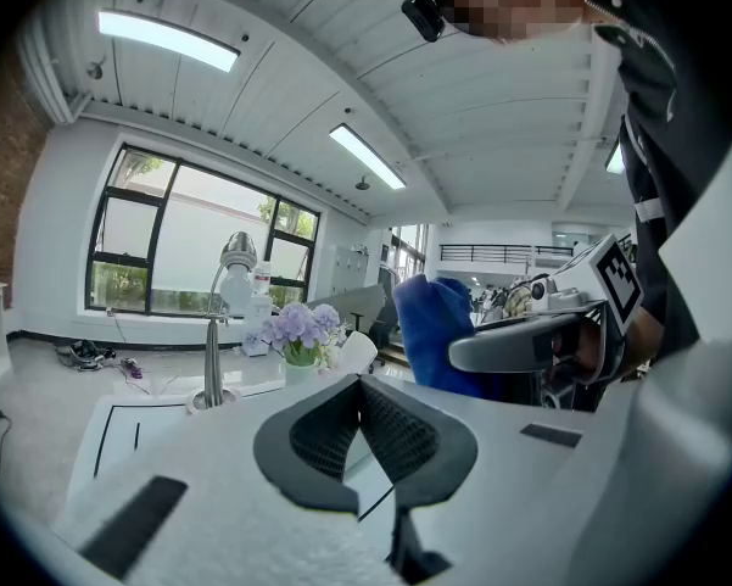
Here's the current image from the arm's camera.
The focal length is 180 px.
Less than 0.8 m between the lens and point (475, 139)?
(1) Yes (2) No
(2)
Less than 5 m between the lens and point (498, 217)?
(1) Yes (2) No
(1)
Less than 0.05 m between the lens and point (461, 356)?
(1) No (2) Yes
(1)
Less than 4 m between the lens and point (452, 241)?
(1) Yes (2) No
(2)
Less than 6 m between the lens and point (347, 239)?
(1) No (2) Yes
(2)
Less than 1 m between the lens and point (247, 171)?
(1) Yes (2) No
(2)
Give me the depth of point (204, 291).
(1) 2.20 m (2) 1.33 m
(1)
